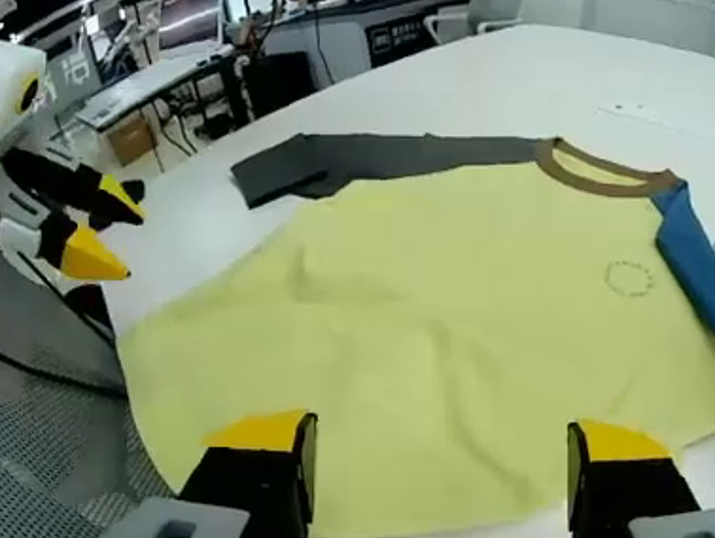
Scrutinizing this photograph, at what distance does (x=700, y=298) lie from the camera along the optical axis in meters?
0.176

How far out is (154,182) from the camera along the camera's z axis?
1.756 ft

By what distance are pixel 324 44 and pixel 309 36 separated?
0.475ft

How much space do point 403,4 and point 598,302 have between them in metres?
2.350

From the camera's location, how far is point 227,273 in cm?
31.7

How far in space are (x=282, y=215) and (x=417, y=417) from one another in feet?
0.801

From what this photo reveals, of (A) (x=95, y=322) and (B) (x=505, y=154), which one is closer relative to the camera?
(A) (x=95, y=322)

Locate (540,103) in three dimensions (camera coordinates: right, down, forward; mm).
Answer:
(234, -218, 451)

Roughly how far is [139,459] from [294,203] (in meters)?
0.268

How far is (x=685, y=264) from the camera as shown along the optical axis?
0.199m

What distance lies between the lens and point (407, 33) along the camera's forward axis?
2063 mm

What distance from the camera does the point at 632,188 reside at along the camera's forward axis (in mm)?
276

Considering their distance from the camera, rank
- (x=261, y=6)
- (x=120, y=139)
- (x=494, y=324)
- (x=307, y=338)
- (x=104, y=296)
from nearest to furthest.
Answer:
(x=494, y=324) → (x=307, y=338) → (x=104, y=296) → (x=120, y=139) → (x=261, y=6)

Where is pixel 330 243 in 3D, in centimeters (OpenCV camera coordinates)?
(-2.1, -1.9, 30.9)

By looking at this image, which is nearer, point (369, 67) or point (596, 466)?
point (596, 466)

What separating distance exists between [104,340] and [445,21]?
2408mm

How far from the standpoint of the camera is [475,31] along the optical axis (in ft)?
6.422

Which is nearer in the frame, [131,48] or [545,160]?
[545,160]

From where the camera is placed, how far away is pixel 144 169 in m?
3.027

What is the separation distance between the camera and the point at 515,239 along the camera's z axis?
0.267m

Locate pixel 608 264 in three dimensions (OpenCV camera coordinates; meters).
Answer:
(0.166, -0.001, 0.228)

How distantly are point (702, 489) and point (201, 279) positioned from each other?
0.374 m

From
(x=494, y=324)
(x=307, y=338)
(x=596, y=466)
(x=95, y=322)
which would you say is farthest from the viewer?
(x=95, y=322)
